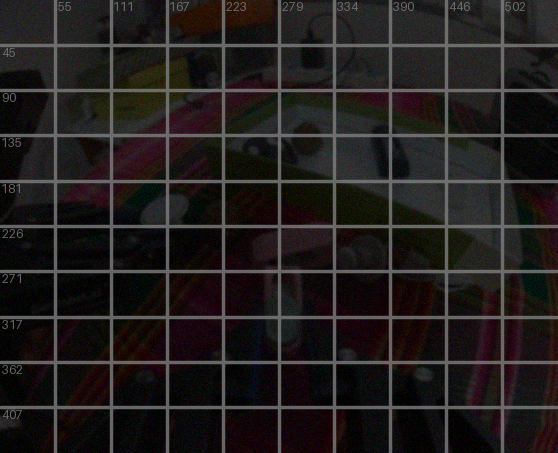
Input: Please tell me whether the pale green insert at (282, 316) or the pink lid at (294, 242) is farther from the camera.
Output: pink lid
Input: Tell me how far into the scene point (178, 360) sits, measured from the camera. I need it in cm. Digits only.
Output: 11.1
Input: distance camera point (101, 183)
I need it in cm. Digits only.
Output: 25.2
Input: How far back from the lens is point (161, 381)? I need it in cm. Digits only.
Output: 6.4
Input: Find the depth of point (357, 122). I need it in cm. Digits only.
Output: 24.8
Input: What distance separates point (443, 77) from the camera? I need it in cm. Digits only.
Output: 39.6
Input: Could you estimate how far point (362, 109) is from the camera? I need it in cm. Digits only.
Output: 23.5
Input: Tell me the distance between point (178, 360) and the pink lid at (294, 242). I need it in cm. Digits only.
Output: 8.9
